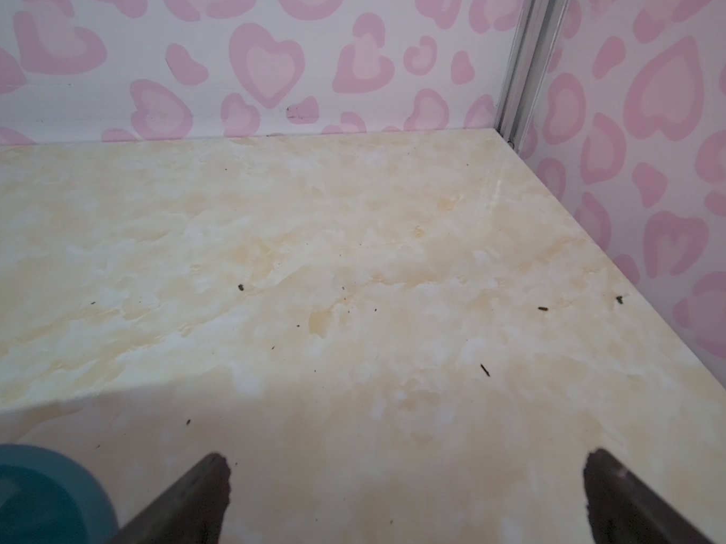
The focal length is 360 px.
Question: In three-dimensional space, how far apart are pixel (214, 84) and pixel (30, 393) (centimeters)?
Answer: 30.6 centimetres.

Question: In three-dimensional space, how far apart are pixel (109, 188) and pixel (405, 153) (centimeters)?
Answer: 27.0 centimetres.

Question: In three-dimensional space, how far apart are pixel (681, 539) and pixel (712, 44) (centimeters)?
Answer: 33.6 centimetres.

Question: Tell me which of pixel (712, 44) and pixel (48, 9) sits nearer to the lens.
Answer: Pixel (712, 44).

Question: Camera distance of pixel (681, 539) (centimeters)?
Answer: 5.6 centimetres.

